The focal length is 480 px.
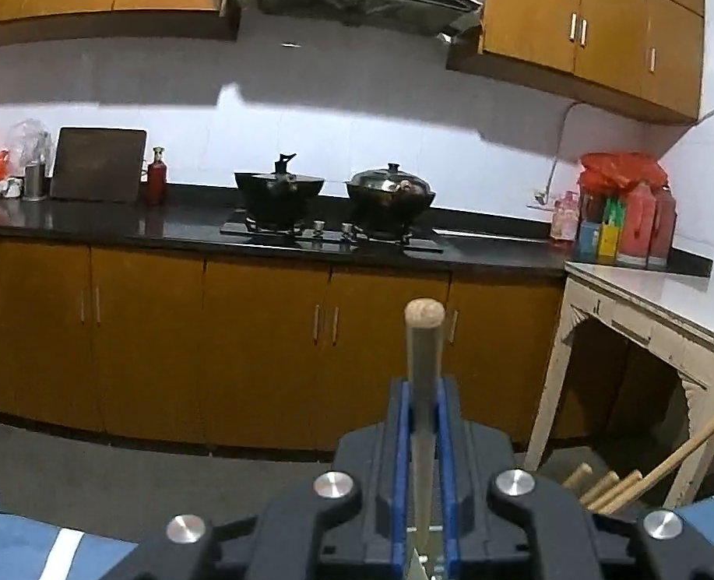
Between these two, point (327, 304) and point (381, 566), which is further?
point (327, 304)

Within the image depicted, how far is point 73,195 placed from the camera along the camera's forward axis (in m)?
1.70

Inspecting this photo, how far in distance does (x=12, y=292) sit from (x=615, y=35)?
2.41 metres

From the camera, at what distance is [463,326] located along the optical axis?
1.53 meters

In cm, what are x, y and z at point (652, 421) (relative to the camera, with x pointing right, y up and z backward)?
(132.1, -62.0, -181.9)

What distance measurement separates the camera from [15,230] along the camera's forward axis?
4.109ft

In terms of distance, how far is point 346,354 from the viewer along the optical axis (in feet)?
4.95

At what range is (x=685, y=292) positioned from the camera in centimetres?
120.3

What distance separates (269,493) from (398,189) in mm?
1084

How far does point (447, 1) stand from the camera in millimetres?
1358

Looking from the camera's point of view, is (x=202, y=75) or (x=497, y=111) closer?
(x=202, y=75)

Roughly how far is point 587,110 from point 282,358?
1.74 meters

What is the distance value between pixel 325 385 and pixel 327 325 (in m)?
0.21

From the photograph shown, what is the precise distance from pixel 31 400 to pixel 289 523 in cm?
183.8

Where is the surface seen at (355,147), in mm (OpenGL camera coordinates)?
(-14, 574, -1878)

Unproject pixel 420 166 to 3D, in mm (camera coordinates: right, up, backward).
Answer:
(259, 512, -1933)

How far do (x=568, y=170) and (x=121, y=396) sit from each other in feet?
6.82

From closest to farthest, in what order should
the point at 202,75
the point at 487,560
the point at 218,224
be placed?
1. the point at 487,560
2. the point at 218,224
3. the point at 202,75

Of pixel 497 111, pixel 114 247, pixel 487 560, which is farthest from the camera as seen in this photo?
pixel 497 111

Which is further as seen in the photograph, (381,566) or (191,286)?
(191,286)

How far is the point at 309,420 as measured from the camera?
1.57m

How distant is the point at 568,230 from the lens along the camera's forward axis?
197.4 cm

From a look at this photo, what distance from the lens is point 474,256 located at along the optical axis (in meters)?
1.55
